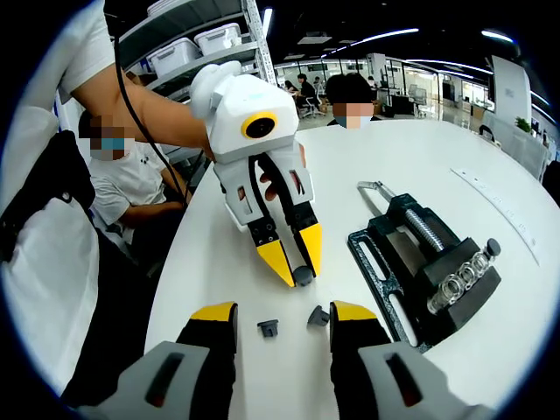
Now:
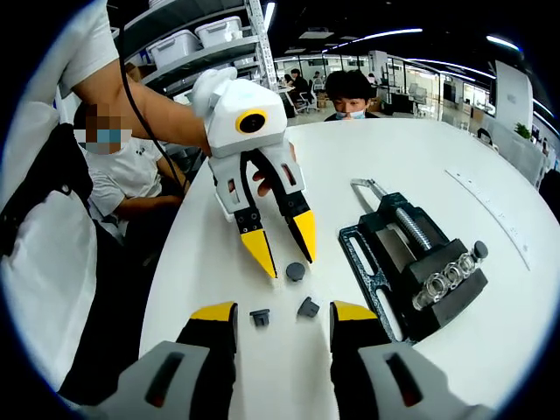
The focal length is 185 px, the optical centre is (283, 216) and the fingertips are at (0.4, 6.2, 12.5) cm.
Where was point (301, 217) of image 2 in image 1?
[307, 230]
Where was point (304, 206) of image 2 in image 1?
[312, 219]
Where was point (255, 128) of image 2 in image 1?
[264, 132]
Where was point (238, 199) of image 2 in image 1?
[250, 208]
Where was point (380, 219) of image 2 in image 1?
[389, 221]
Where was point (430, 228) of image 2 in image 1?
[440, 229]
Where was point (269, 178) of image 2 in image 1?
[277, 184]
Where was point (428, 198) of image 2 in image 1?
[436, 198]
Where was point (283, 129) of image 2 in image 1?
[294, 133]
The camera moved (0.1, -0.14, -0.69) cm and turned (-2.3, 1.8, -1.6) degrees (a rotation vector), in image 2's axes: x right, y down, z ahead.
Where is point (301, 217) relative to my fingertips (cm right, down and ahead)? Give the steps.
In image 1: (307, 230)
Lens distortion: small
Without the rotation = (307, 230) rotated by (2.3, -1.8, 1.6) degrees = (301, 223)
Shift in y = 223 - 217 = 6 px, too small to triangulate
Depth ~ 17.6 cm
Right of the camera = (x - centre x) * depth / focal length = (301 - 283) * 17.6 / 185 = 1.7 cm
Down from the camera = (y - centre y) * depth / focal length = (217 - 216) * 17.6 / 185 = 0.1 cm
Offset = (right, down, depth) - fingertips = (1.7, 0.1, 17.6) - (0.4, 6.2, 12.5) = (1.3, -6.1, 5.1) cm
Between the fingers? no
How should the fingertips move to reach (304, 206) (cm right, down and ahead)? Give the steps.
In image 1: (312, 219)
Lens distortion: small
Without the rotation = (312, 219) rotated by (2.3, -1.8, 1.6) degrees = (306, 212)
Shift in y = 212 - 206 = 6 px, too small to triangulate
Depth ~ 18.0 cm
Right of the camera = (x - centre x) * depth / focal length = (304 - 283) * 18.0 / 185 = 2.0 cm
Down from the camera = (y - centre y) * depth / focal length = (206 - 216) * 18.0 / 185 = -1.0 cm
Offset = (right, down, depth) - fingertips = (2.0, -1.0, 18.0) - (0.4, 6.2, 12.5) = (1.6, -7.2, 5.5) cm
Between the fingers? no
